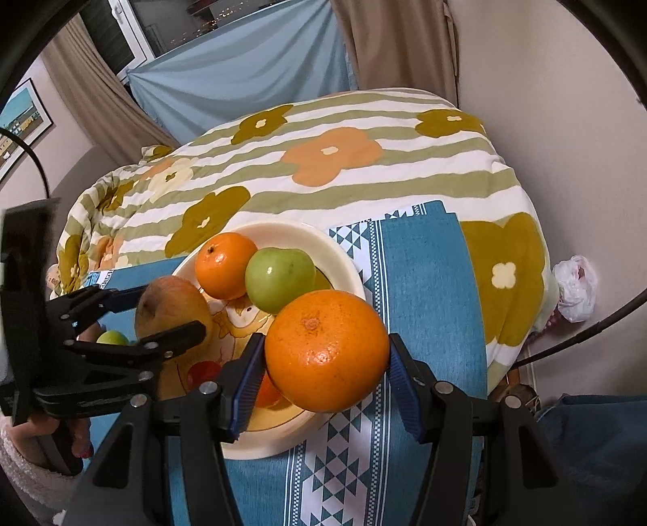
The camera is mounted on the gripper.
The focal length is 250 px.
Query: How far is the blue cloth located at x=425, y=283 to the orange located at x=326, y=351? Measure in m. Digits only.
Result: 0.120
Query: how far is it the point at x=352, y=64 to the point at x=286, y=479
Measure in m. Digits only.
Result: 1.431
Query: Of the two, the blue cloth located at x=425, y=283 and the orange located at x=326, y=351, which one is farther back?
Result: blue cloth
